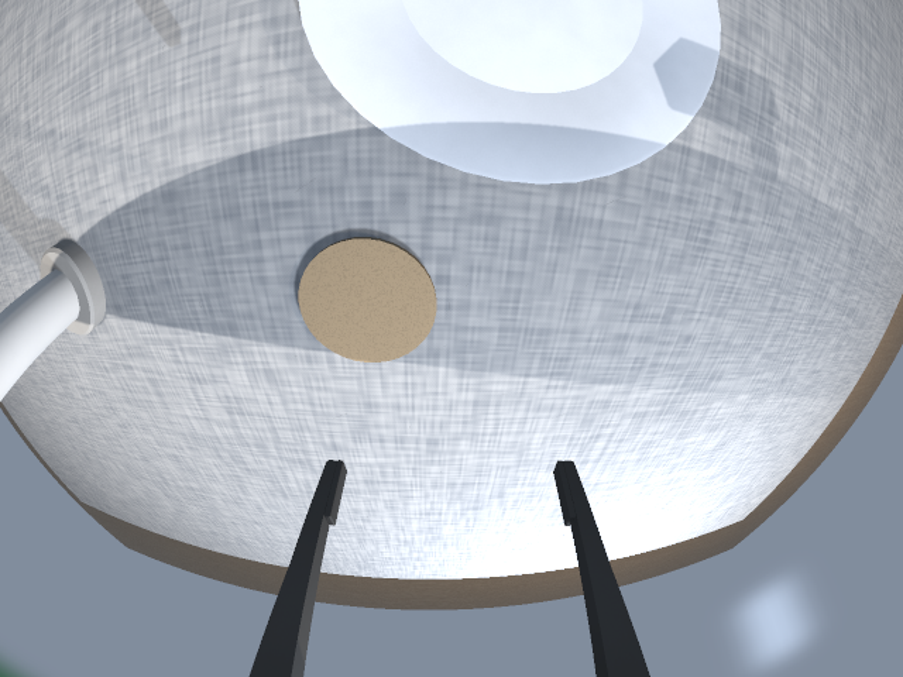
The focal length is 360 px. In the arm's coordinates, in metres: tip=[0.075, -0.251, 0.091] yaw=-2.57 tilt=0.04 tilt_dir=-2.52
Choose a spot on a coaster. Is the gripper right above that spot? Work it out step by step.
Coaster: pixel (367, 299)
Going straight down, the gripper lands at: (442, 314)
Offset right in the image ≈ -0.047 m
Offset up in the image ≈ 0.015 m
Image right, in the arm's axes = (cos(yaw), sin(yaw)) = (cos(-2.57), sin(-2.57)) = (-0.841, -0.541)
Image up, in the arm's axes = (-sin(yaw), cos(yaw)) = (0.541, -0.841)
Move = offset right * image right + offset up * image up = -0.047 * (-0.841, -0.541) + 0.015 * (0.541, -0.841) = (0.048, 0.013) m
Target = tip + move = (0.075, -0.251) + (0.048, 0.013) = (0.123, -0.238) m
Distance to move = sqrt(0.048^2 + 0.013^2) = 0.050 m
Lined up (within 0.02 m)? 0.050 >= 0.02, so no
